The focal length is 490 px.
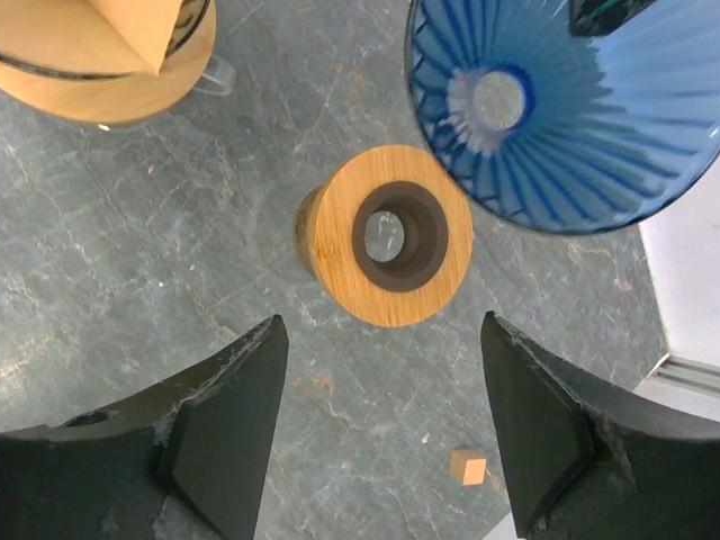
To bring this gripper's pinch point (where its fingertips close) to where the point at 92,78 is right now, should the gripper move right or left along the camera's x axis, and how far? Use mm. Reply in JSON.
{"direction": "left", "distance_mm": 105}

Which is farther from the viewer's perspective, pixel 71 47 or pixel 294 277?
pixel 294 277

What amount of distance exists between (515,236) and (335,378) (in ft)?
0.771

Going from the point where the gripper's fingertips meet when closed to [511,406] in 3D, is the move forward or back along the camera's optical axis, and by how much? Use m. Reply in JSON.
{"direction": "back", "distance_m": 0.038}

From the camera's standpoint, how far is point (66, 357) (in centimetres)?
33.1

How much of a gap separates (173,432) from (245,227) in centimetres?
31.3

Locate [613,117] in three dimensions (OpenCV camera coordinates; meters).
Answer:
(0.084, -0.051, 0.156)

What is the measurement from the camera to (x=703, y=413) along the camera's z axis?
58.2 cm

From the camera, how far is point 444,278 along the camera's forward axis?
11.14 inches

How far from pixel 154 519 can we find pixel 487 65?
169 millimetres

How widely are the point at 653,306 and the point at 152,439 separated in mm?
682

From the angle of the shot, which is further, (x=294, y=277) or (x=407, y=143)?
(x=407, y=143)

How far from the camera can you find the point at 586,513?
70 mm

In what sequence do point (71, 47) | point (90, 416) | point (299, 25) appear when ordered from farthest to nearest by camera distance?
point (299, 25) → point (71, 47) → point (90, 416)

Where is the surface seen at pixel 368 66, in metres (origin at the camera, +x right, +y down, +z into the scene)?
(0.008, -0.171, 0.409)

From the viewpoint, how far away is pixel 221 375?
97 millimetres

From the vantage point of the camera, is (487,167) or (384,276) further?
(384,276)

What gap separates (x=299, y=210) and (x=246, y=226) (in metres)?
0.084

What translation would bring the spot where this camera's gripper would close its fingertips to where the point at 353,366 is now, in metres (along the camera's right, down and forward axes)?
(-0.012, 0.066, 0.275)

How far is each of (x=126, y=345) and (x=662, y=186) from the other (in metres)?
0.335

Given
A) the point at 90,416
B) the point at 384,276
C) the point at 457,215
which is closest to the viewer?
the point at 90,416

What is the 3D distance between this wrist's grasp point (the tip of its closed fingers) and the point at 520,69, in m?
0.109

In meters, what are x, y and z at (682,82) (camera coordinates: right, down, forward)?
(0.096, -0.056, 0.138)

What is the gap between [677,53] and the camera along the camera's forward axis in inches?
5.42

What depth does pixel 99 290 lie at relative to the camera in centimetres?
33.6

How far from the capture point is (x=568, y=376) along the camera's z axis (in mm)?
94

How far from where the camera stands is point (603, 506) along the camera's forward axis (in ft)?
0.210
